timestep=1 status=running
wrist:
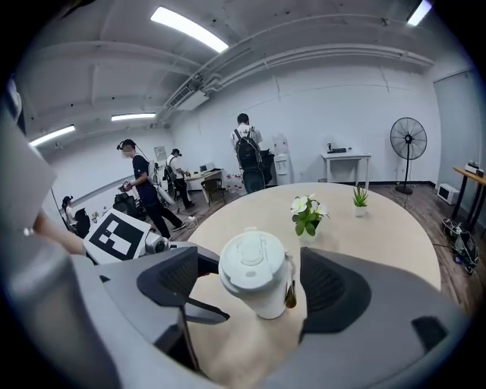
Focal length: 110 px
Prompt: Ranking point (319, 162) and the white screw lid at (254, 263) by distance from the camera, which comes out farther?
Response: Point (319, 162).

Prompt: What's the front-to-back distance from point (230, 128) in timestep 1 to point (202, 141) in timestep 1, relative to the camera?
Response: 0.54 m.

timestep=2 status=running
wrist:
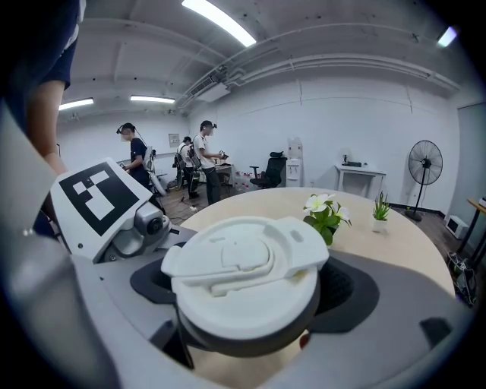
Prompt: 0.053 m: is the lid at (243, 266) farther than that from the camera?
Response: Yep.

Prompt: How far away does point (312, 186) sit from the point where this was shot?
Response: 2.31 m.

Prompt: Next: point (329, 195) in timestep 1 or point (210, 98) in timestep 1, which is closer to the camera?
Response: Point (329, 195) in timestep 1.

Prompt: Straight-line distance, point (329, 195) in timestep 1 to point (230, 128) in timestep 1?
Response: 2.95 m.

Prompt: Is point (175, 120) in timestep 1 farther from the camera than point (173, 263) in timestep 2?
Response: Yep.

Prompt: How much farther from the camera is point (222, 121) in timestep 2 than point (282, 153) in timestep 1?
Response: 0.74 m.

